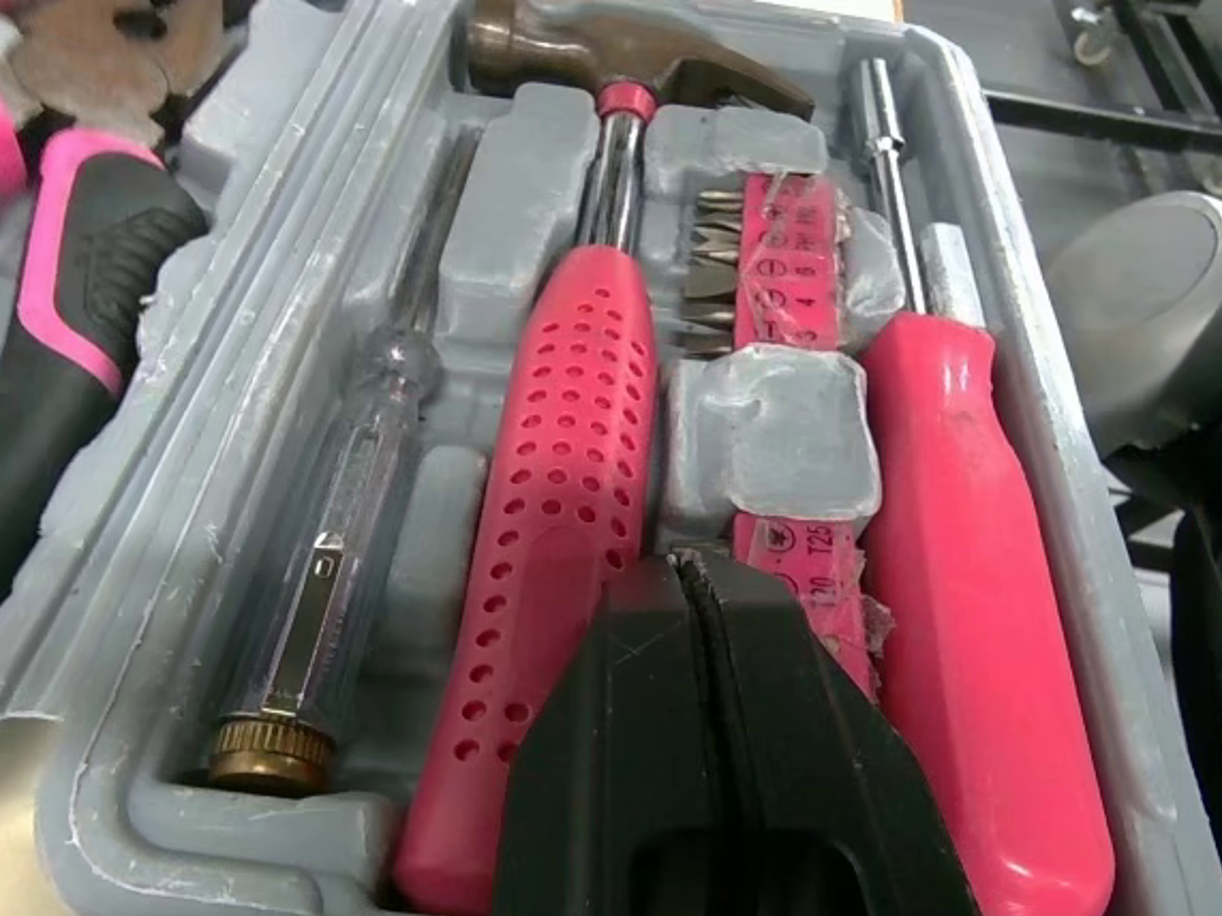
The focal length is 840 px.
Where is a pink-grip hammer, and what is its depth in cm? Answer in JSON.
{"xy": [976, 685], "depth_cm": 9.3}
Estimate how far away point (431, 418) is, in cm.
11.9
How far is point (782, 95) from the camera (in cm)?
17.2
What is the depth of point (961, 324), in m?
0.13
